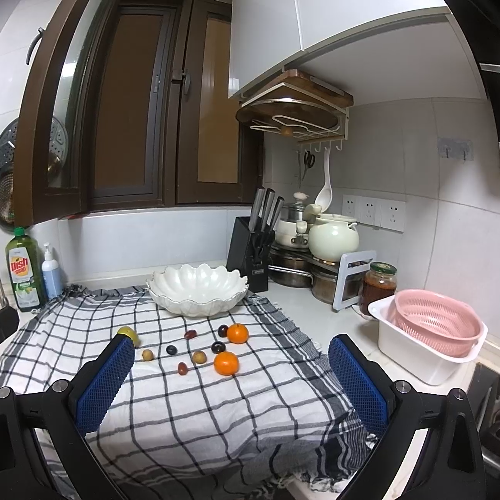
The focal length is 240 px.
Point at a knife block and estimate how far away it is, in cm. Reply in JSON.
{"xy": [244, 259], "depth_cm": 71.6}
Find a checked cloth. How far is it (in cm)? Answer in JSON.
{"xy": [201, 434], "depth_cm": 26.8}
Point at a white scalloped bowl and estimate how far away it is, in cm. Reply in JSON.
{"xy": [194, 292], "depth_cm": 72.1}
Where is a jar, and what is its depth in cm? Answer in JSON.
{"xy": [380, 280], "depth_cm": 55.0}
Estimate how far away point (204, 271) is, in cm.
77.5
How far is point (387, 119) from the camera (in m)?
0.520
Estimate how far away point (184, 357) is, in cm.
43.3
